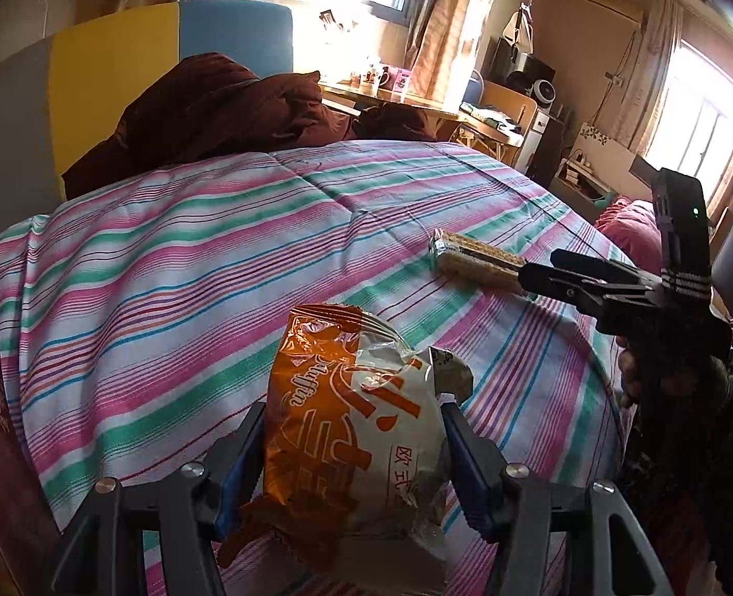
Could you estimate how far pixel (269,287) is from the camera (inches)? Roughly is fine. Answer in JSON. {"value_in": 8}
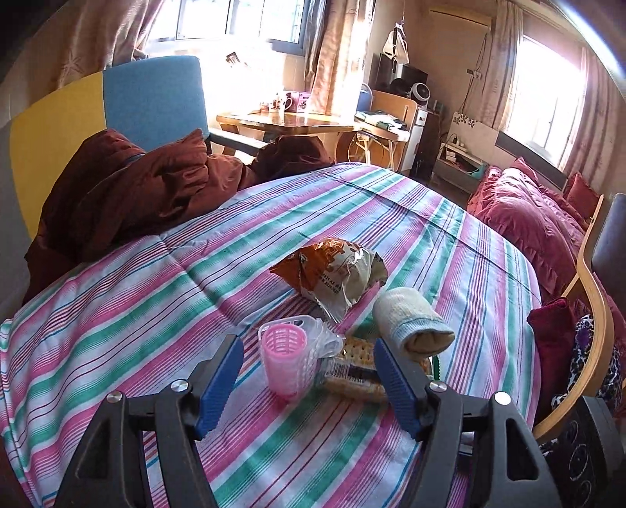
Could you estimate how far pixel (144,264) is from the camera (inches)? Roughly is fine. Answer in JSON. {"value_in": 9}
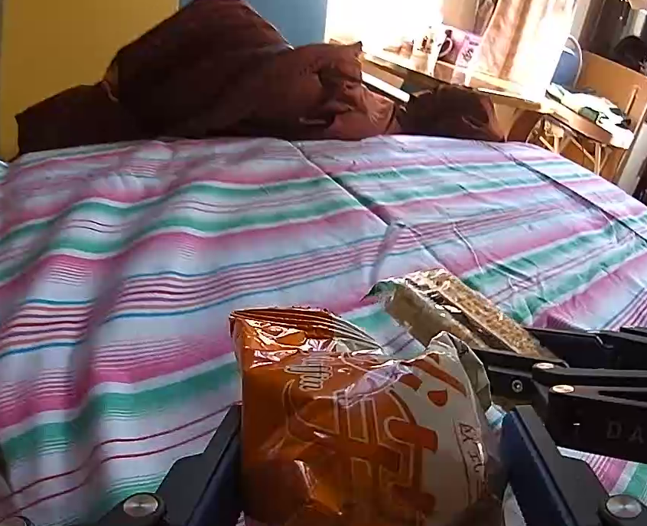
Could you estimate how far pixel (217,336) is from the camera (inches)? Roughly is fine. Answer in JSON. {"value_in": 10}
